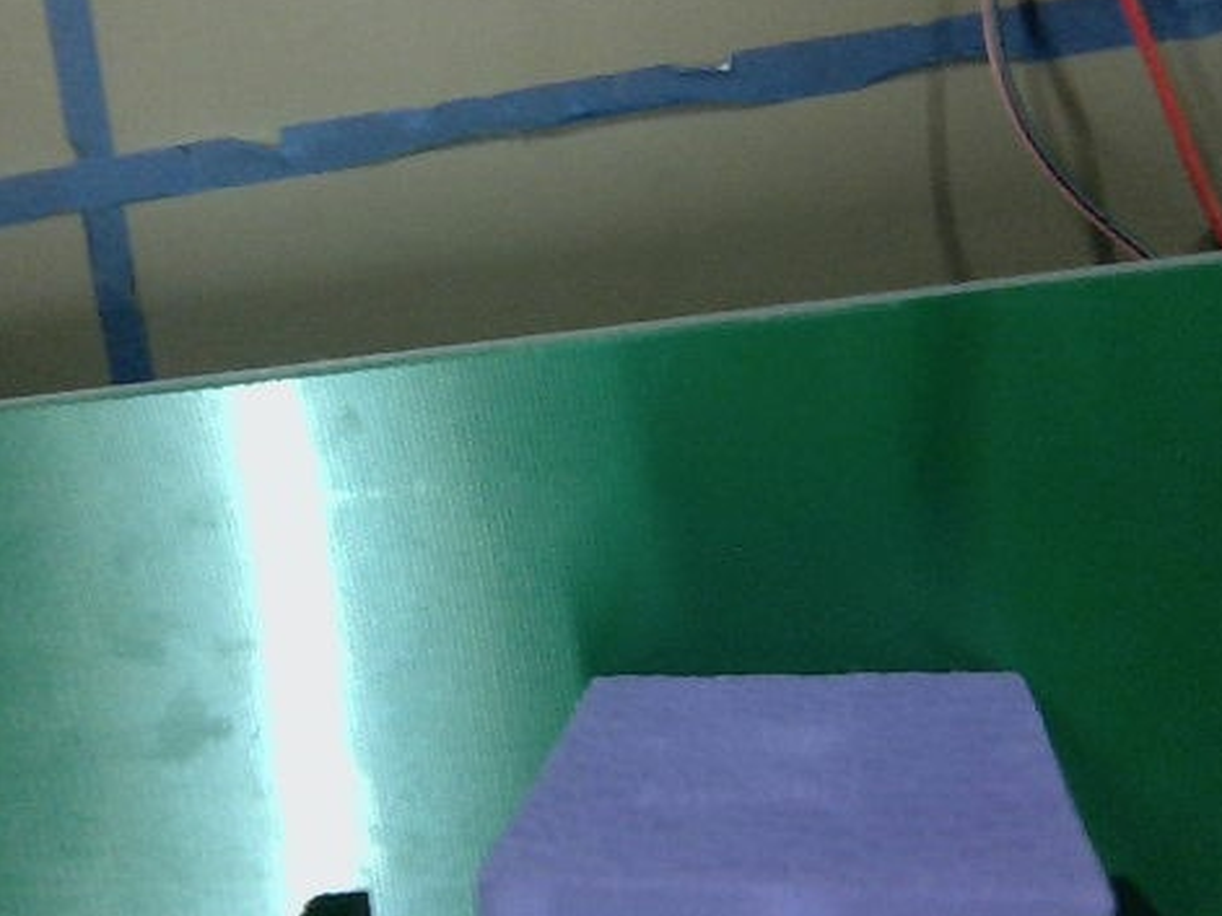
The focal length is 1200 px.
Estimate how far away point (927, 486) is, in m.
0.158
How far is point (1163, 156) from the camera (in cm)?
20.9
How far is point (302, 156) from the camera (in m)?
0.237
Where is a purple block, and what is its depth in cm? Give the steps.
Position in the image: (795, 888)
Edge pixels: (481, 888), (1111, 888)
Span in pixels = 1111 − 481 = 630 px
Real span ≈ 6.2 cm
Distance = focal length × real span / span in pixels = 1200 × 6.2 / 630 = 11.8 cm
